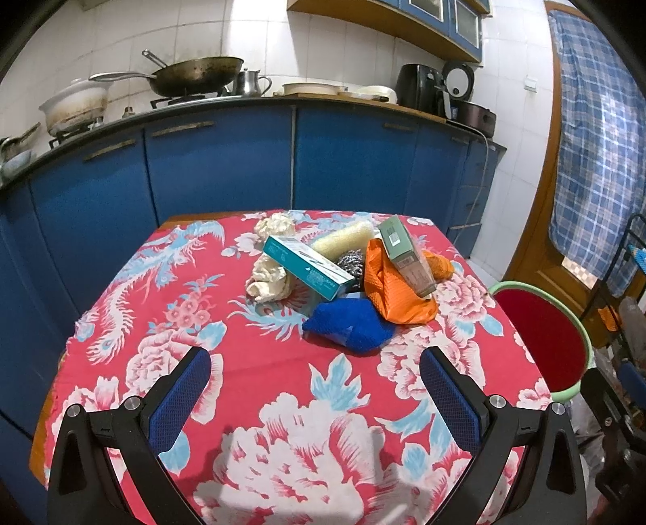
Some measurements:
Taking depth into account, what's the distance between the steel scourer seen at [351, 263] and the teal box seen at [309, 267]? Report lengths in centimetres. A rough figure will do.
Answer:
They're about 7 centimetres apart.
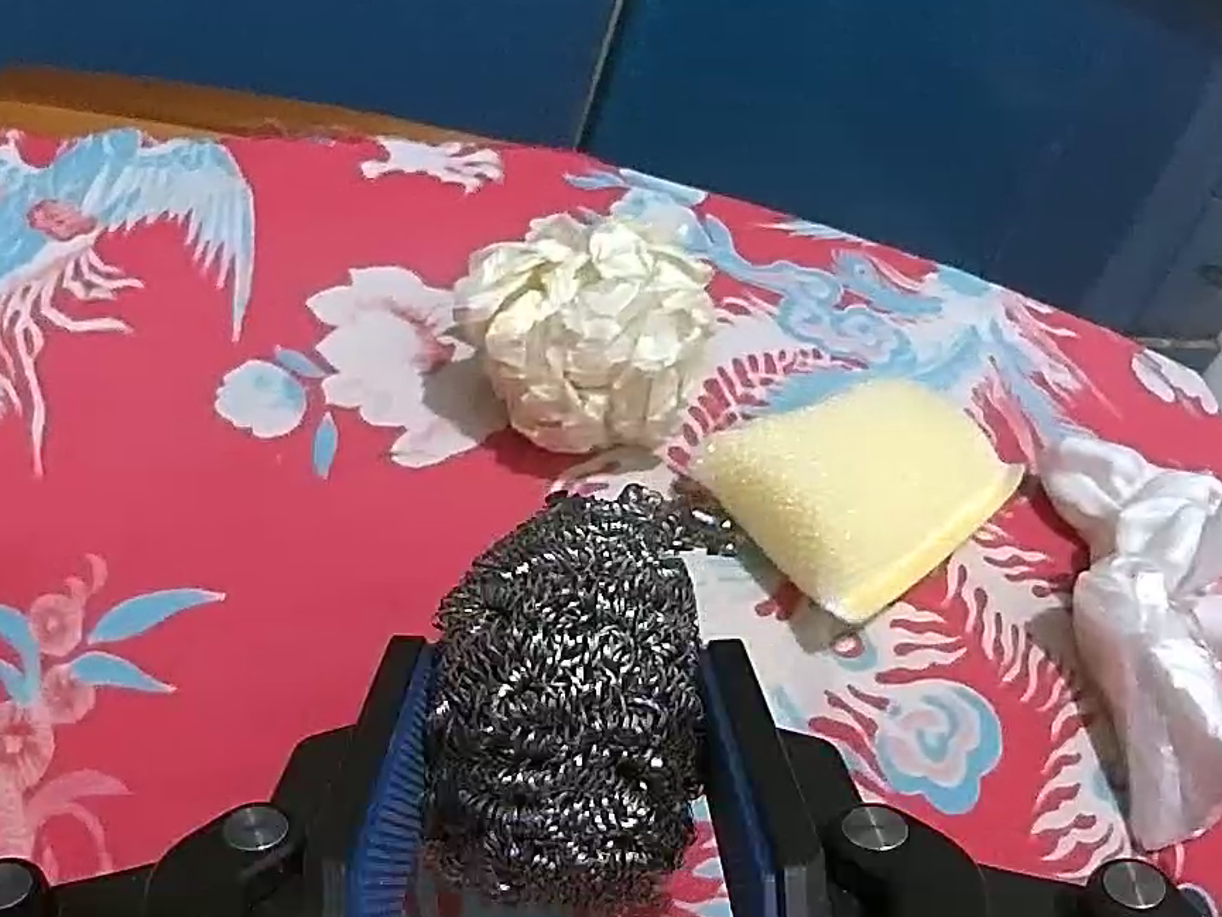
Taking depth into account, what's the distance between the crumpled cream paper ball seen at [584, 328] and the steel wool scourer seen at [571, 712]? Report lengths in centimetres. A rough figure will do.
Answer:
They're about 10 centimetres apart.
